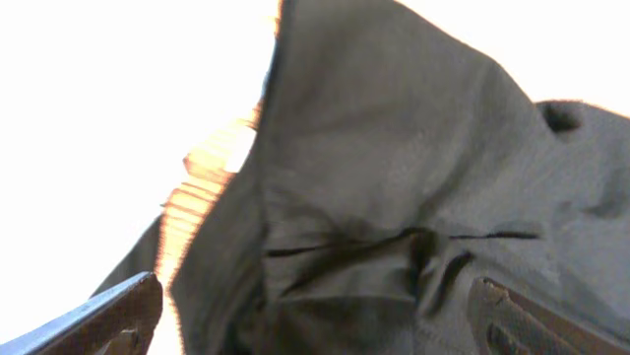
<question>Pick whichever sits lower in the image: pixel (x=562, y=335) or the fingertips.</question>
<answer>In the image, pixel (x=562, y=335) appears lower than the fingertips.</answer>
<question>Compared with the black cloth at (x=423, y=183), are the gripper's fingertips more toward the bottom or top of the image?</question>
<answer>The gripper's fingertips are nearer the bottom of the image than the black cloth at (x=423, y=183).</answer>
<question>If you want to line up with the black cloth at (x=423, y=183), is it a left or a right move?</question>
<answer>Confirmed: right.</answer>
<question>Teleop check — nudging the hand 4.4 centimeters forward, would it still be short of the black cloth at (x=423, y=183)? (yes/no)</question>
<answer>yes</answer>
